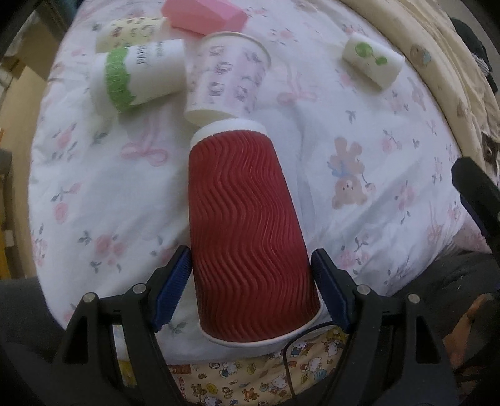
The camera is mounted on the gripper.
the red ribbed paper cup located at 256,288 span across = 2.4 inches
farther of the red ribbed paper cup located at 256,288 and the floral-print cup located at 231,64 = the floral-print cup
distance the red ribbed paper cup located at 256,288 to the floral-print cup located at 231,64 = 5.6 inches
